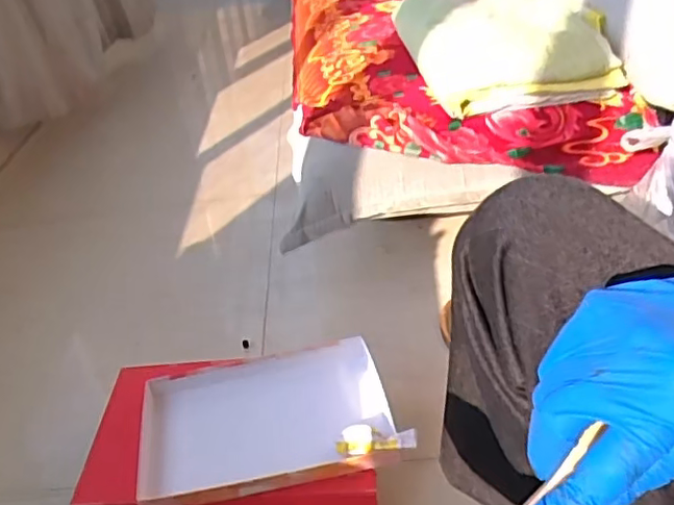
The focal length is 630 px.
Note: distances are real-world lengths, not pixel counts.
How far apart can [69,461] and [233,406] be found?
282 mm

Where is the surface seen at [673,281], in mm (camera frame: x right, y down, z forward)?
(156, 14, 300)

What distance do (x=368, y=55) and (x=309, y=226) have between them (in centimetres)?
36.2

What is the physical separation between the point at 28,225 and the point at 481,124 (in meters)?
0.985

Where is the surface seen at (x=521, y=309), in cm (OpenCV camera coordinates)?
(11.7, 3.7, 40.6)

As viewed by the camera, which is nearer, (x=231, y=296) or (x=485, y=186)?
(x=485, y=186)

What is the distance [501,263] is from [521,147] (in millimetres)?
565

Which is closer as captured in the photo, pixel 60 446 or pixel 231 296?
pixel 60 446

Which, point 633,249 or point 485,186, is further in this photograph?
point 485,186

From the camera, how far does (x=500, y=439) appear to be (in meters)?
0.487

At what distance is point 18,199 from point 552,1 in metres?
1.191

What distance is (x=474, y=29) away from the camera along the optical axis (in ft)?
3.552

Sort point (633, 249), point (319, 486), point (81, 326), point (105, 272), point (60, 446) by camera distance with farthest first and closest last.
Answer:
point (105, 272)
point (81, 326)
point (60, 446)
point (319, 486)
point (633, 249)

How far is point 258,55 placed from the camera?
7.434ft

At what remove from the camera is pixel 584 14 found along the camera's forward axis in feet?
3.311

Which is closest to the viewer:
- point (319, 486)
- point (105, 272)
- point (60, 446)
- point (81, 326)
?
point (319, 486)

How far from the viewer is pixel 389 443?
0.668 meters

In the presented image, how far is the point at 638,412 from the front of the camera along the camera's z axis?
262 millimetres

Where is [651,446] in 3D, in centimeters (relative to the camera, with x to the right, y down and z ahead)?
(12.6, 7.8, 25.8)

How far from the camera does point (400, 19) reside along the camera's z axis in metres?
1.132

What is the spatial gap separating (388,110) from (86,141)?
38.03 inches

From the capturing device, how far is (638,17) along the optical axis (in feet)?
3.120

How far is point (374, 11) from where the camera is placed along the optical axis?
134.1 centimetres
